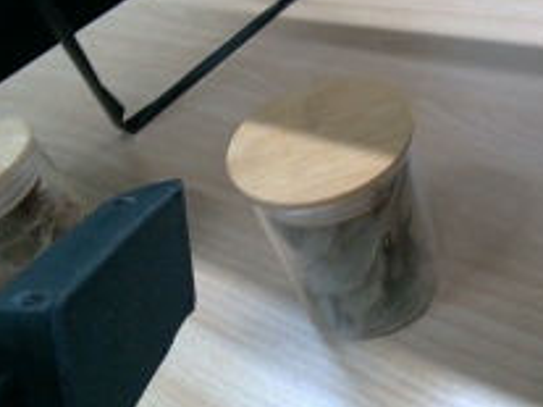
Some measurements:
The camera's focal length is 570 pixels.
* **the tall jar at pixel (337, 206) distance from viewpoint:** 18.1 cm.
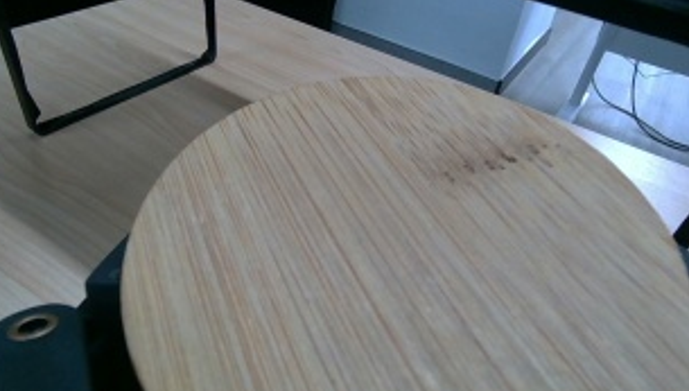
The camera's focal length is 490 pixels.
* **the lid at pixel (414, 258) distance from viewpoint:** 7.0 cm.
